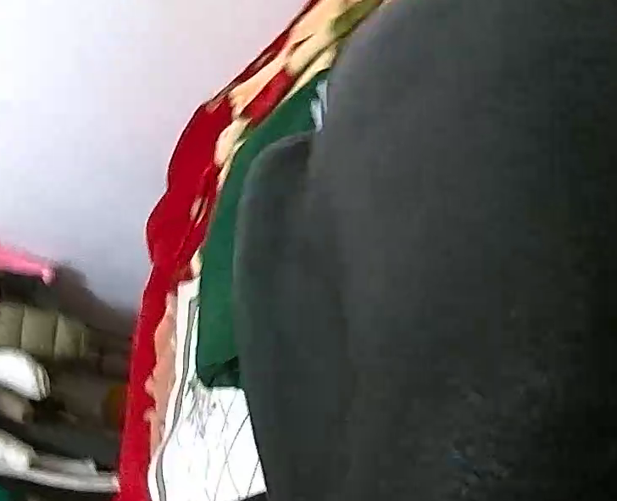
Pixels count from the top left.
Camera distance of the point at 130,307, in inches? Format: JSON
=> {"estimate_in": 78.1}
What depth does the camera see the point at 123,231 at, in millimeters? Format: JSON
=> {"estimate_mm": 1669}
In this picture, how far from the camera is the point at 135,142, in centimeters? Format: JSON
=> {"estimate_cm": 138.4}
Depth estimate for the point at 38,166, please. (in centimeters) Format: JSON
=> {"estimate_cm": 143.4}
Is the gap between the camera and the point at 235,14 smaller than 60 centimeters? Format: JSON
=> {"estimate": false}
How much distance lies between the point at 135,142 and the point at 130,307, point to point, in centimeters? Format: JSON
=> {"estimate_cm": 82.2}
